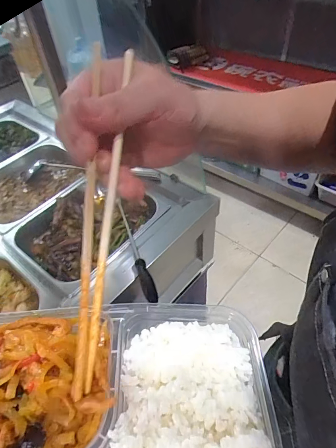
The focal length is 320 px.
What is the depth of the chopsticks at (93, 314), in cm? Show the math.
Edges: (100, 45), (77, 403)
Real size ≈ 22.5 cm
Size in pixels = √((100 − 77)² + (403 − 45)²) = 359 px
Distance from the camera = focal length × real size ÷ size in pixels = 320 × 22.5 ÷ 359 = 20.1 cm
